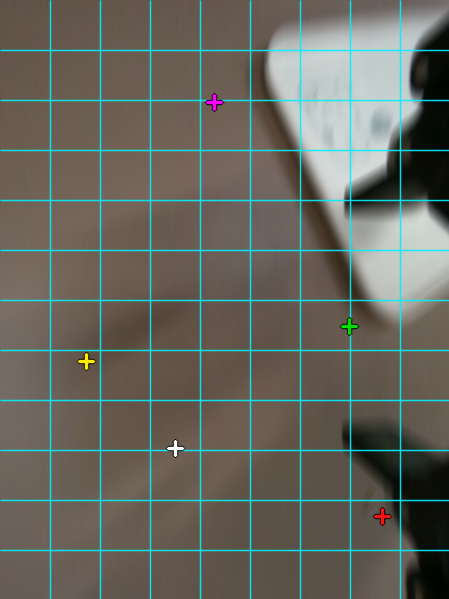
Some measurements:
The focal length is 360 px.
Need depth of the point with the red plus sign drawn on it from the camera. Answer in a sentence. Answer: I'd say 24.3 centimeters.
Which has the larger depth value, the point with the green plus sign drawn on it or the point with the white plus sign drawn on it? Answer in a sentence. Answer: The point with the green plus sign drawn on it sits farther back.
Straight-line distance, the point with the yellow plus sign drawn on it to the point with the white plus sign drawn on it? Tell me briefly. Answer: approx 6.5 centimeters
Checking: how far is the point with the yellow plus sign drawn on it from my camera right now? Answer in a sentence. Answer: That's 17.7 centimeters.
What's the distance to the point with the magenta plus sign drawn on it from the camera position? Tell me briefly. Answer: 23.5 centimeters.
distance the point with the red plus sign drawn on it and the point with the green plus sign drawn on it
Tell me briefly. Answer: Approximately 13.0 centimeters.
